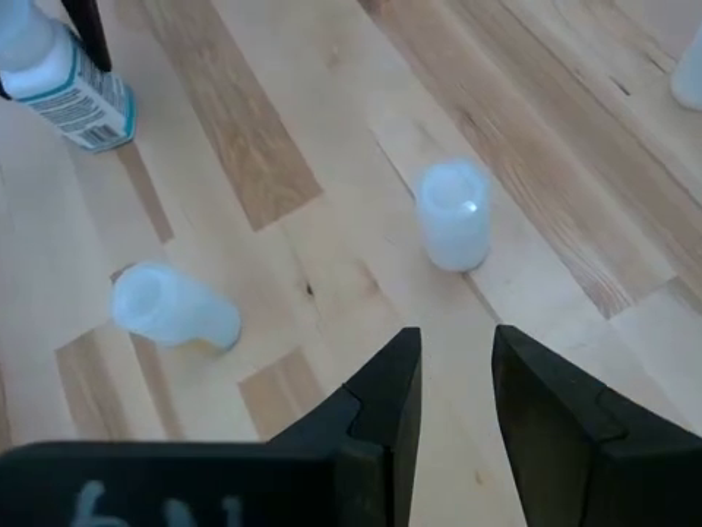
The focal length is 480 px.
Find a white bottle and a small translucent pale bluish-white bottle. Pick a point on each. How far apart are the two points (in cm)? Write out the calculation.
White bottle: pixel (22, 43), depth ≈ 24.4 cm
Small translucent pale bluish-white bottle: pixel (452, 198), depth ≈ 20.2 cm
Offset across the image ≈ 23.6 cm
Depth offset = 24.4 − 20.2 = 4.2 cm
Total distance = √(offset across the image² + depth offset²) = √(23.6² + 4.2²) = 24.0 cm
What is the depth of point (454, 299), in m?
0.251
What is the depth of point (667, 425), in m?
0.063
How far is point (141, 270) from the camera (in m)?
0.210
